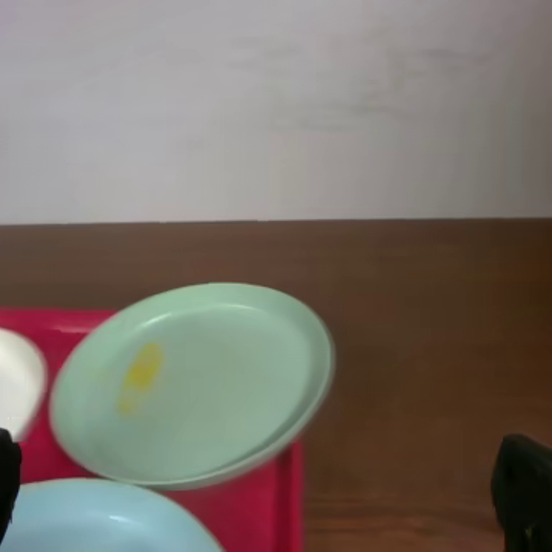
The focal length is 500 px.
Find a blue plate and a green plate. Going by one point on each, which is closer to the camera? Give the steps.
Blue plate: pixel (75, 514), depth ≈ 26.1 cm
Green plate: pixel (190, 385), depth ≈ 34.9 cm
Compare the depths: 26.1 < 34.9
Answer: blue plate
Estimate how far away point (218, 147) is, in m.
0.592
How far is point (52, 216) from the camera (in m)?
0.639
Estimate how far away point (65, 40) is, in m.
0.538
